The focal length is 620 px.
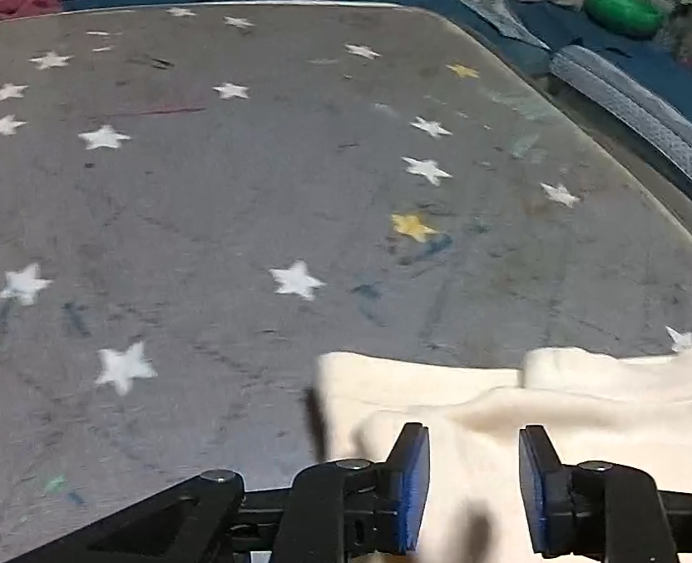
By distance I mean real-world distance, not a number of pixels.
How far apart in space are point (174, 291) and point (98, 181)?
9.4cm

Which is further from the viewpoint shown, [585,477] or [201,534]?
[585,477]

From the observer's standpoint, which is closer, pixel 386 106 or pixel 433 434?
pixel 433 434

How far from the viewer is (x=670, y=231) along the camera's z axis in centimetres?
37.1

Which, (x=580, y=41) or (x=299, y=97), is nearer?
(x=299, y=97)

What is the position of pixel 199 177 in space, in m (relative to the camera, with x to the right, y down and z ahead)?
(-0.081, -0.055, 0.325)

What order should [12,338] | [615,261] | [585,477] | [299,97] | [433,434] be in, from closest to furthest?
[585,477]
[433,434]
[12,338]
[615,261]
[299,97]

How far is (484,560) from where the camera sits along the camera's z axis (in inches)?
7.08

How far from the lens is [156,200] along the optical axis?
12.07 inches

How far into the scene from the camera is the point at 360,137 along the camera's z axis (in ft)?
1.256

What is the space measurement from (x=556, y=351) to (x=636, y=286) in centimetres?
11.1

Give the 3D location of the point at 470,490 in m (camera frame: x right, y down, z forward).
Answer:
(0.040, 0.070, 0.197)

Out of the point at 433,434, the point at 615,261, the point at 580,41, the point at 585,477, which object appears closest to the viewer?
the point at 585,477

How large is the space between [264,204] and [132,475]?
0.162 meters

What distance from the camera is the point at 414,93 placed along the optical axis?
17.40 inches

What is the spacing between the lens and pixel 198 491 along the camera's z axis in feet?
0.316

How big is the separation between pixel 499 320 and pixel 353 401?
9.9 centimetres

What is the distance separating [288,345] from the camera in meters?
0.253

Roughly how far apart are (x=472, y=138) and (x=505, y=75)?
13.7 centimetres

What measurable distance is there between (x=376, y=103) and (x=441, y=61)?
118mm

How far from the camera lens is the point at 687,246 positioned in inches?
14.22

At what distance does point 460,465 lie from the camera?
0.202m

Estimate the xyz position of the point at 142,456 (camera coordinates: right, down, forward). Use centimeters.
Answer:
(-7.4, 6.0, 20.5)
